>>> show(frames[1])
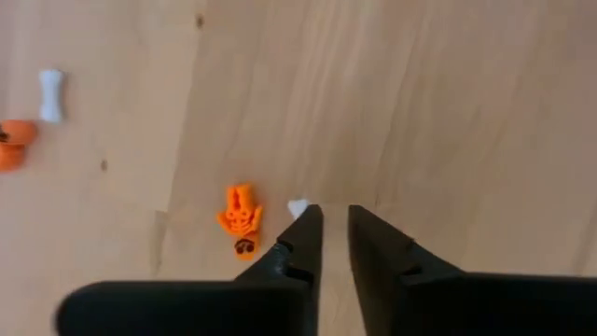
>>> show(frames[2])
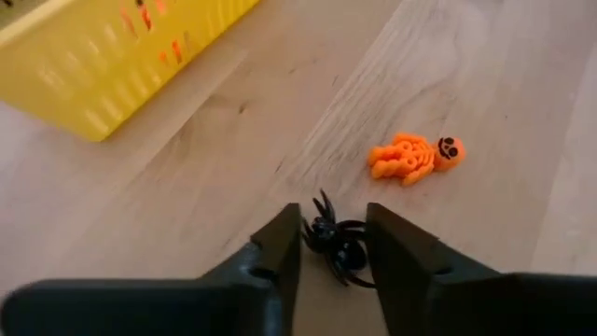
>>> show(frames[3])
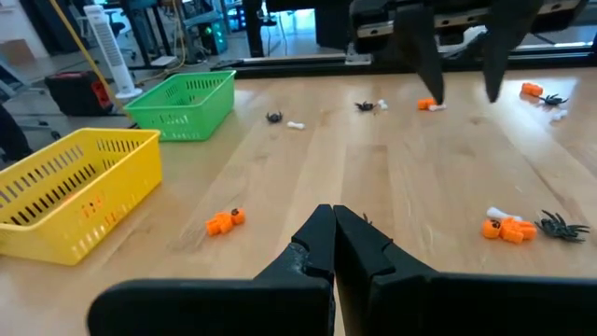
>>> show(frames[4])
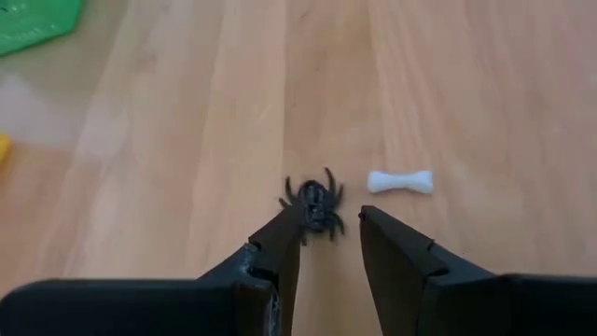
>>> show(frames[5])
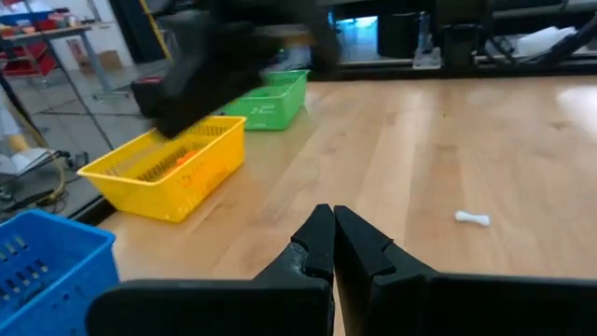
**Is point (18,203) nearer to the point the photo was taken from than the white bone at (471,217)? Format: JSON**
{"estimate": false}

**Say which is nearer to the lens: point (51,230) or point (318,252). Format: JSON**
{"estimate": "point (318,252)"}

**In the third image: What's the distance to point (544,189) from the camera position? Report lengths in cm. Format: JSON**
{"estimate_cm": 26.9}

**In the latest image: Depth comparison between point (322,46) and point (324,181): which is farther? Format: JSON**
{"estimate": "point (324,181)"}

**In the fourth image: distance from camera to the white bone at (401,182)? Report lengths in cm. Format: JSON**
{"estimate_cm": 12.0}

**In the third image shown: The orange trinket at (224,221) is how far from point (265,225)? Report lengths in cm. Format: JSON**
{"estimate_cm": 3.6}

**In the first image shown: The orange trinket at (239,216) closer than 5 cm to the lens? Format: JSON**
{"estimate": false}

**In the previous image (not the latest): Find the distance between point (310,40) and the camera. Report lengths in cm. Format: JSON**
{"estimate_cm": 16.8}

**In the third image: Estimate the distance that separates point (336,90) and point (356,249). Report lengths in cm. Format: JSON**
{"estimate_cm": 48.5}

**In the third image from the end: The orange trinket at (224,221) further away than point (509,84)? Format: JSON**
{"estimate": false}

